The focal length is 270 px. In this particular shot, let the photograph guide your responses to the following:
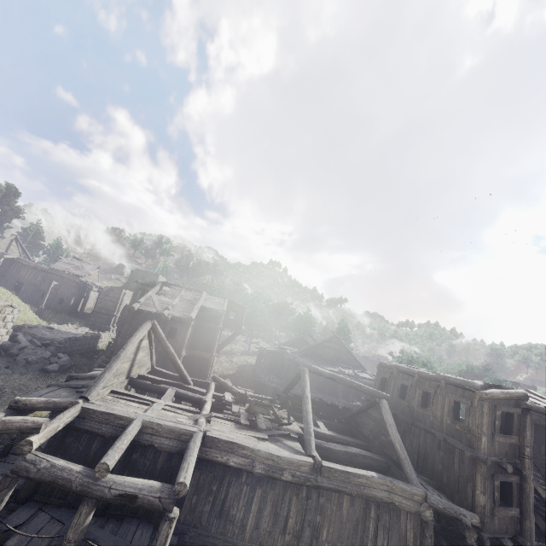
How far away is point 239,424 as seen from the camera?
12.8m

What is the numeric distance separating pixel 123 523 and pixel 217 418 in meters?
4.61

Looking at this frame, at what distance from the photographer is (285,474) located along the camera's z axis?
10.3 m

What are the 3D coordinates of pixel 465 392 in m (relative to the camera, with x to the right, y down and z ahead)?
(9.56, 5.95, 13.56)

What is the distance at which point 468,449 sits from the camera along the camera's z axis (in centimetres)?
1248

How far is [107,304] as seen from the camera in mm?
37500

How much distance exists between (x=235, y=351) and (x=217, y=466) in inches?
1442

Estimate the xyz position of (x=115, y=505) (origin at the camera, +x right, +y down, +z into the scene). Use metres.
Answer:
(-5.41, 8.00, 9.39)

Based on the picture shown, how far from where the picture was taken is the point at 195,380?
18.8 m

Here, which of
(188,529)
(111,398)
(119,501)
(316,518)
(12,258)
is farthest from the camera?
(12,258)

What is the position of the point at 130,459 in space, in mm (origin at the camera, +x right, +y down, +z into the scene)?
(-5104, 6657, 9750)

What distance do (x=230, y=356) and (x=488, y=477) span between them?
112 feet

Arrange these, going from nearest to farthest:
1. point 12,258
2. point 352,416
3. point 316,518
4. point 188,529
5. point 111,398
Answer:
1. point 188,529
2. point 316,518
3. point 111,398
4. point 352,416
5. point 12,258

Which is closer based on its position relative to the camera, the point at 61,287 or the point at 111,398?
the point at 111,398

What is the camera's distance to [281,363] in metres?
33.2

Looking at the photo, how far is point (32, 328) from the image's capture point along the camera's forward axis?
83.3 ft

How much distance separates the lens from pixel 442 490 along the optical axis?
43.4ft

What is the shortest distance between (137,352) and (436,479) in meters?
16.8

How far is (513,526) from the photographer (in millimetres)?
11602

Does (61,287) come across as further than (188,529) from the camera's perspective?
Yes

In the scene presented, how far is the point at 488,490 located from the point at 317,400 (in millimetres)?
8665

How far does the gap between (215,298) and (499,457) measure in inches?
945

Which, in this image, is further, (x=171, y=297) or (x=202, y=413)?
(x=171, y=297)
